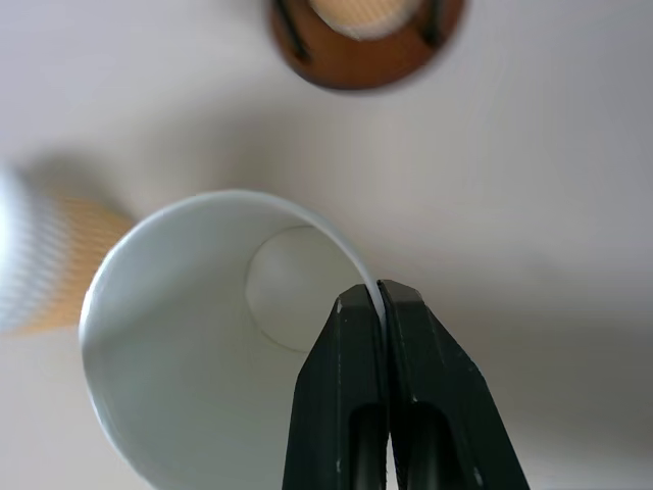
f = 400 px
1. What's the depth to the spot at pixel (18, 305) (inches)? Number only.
6.3
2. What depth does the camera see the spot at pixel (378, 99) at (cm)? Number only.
20.6
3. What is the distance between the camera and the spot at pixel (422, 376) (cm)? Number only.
6.4
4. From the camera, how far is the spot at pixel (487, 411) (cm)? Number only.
6.1
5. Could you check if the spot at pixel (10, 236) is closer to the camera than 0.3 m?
Yes.
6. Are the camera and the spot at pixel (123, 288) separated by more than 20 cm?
No.
